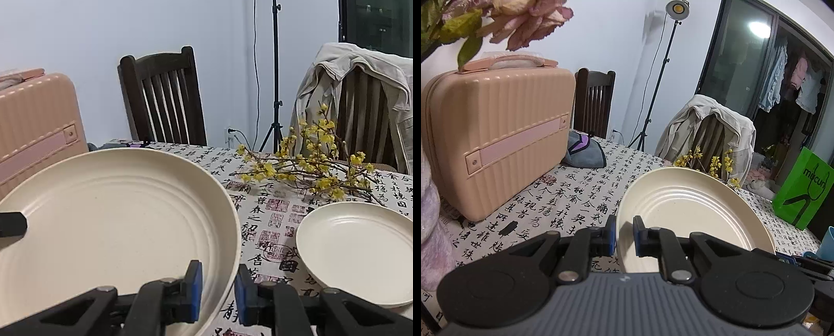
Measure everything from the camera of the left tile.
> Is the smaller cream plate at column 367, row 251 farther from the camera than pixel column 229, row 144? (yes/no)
no
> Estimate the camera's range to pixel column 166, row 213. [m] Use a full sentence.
The z-distance from the camera to pixel column 166, row 213 is 0.192 m.
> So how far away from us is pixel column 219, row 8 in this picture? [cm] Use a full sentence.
The depth of pixel column 219, row 8 is 139.7 cm.
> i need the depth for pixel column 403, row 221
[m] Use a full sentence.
Pixel column 403, row 221 is at a depth of 0.352 m.
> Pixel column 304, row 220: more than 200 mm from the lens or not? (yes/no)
yes
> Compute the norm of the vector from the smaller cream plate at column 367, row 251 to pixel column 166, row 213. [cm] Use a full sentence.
The distance of the smaller cream plate at column 367, row 251 from pixel column 166, row 213 is about 29.8 cm.
